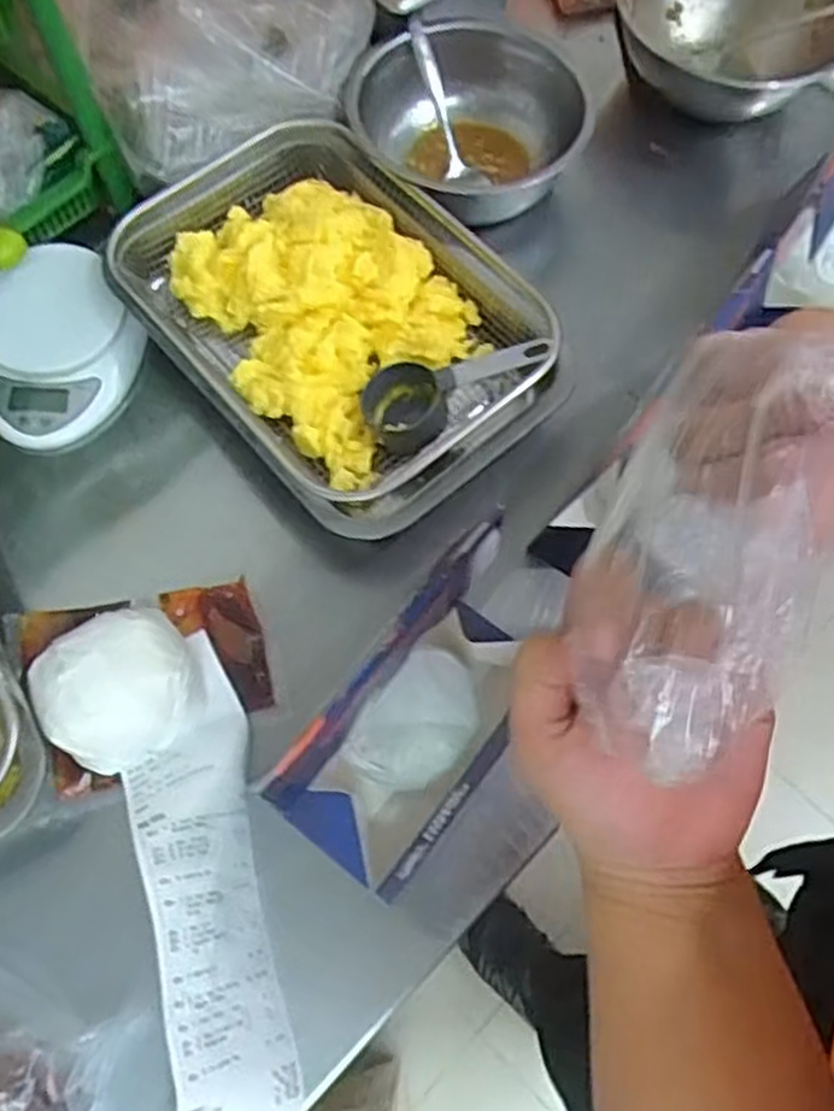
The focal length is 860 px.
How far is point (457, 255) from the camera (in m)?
0.584
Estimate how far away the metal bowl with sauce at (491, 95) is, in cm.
68.3
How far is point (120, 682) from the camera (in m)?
0.477
